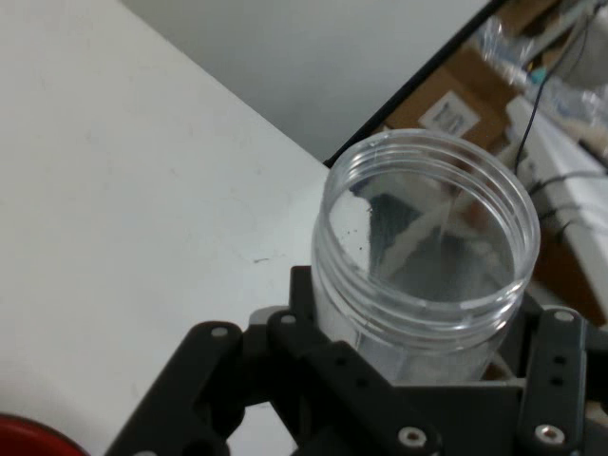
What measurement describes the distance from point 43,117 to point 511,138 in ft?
3.39

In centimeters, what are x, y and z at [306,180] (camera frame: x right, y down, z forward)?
(0.2, -6.2, 74.7)

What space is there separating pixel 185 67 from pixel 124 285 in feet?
1.18

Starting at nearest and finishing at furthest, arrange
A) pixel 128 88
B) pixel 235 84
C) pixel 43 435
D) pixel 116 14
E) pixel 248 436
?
1. pixel 43 435
2. pixel 248 436
3. pixel 128 88
4. pixel 116 14
5. pixel 235 84

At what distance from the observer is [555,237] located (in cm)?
122.0

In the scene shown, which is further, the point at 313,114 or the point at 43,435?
the point at 313,114

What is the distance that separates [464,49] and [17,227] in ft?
3.18

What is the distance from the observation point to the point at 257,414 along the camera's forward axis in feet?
1.54

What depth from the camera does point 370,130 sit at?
35.35 inches

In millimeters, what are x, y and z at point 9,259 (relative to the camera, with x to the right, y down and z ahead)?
(-212, 23, 417)

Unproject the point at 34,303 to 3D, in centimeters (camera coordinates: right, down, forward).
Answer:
(-19.0, 5.4, 40.8)

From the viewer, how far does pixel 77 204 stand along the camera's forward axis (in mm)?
484

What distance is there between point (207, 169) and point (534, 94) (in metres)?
1.06

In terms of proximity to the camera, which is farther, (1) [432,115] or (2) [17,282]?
(1) [432,115]

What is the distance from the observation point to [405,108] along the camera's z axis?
126.3cm

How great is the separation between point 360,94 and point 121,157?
0.65 meters

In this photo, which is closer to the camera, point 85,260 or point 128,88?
point 85,260

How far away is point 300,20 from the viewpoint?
3.309 feet

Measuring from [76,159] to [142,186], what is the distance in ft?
0.20

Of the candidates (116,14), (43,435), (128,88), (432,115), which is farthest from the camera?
(432,115)

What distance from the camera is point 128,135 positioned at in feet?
1.90

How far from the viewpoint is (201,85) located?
0.72 metres

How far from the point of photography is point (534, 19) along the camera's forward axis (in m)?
1.57
